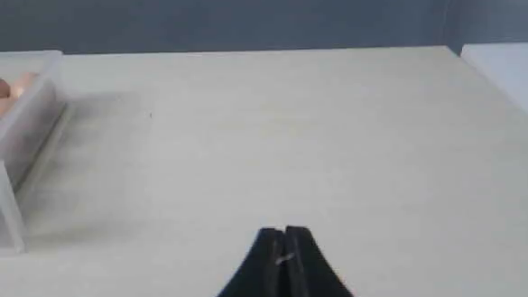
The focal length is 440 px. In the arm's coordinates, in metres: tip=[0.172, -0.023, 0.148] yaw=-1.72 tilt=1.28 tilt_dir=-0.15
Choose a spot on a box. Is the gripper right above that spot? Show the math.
Box: pixel (23, 124)
Where the gripper would land: below the image
Error right in the image: about -0.240 m
Error up in the image: about 0.263 m
Image right, in the arm's axes = (cos(yaw), sin(yaw)) = (cos(-1.72), sin(-1.72)) = (-0.149, -0.989)
Image up, in the arm's axes = (-sin(yaw), cos(yaw)) = (0.989, -0.149)
Move = error right * image right + error up * image up = -0.240 * (-0.149, -0.989) + 0.263 * (0.989, -0.149) = (0.296, 0.198) m
Target = tip + move = (0.172, -0.023) + (0.296, 0.198) = (0.468, 0.175) m
Distance to move = sqrt(0.296^2 + 0.198^2) = 0.356 m
Lined up (within 0.02 m)? 0.356 >= 0.02, so no
